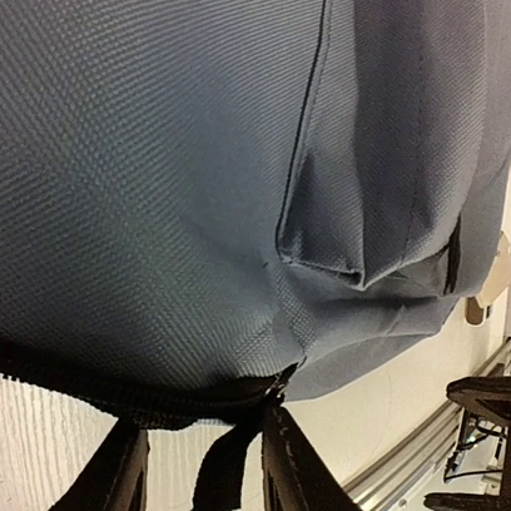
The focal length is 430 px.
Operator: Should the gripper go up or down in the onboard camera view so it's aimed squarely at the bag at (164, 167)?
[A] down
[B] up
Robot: B
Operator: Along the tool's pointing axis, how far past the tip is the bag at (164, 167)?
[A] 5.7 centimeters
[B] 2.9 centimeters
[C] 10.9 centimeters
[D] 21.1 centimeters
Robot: B
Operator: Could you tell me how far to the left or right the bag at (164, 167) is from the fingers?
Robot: left 1.1 centimeters
